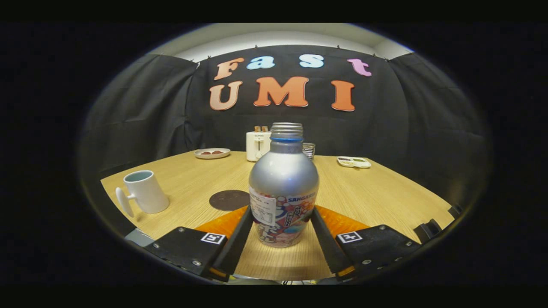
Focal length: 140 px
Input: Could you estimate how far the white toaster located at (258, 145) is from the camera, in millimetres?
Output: about 693 millimetres
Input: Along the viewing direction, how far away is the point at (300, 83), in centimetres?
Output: about 85.7 centimetres
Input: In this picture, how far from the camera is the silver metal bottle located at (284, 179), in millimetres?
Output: about 107 millimetres
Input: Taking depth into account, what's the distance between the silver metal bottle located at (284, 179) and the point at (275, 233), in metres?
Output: about 0.078 metres
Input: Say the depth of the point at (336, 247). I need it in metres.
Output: about 0.063 metres
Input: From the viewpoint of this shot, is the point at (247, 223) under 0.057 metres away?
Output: no
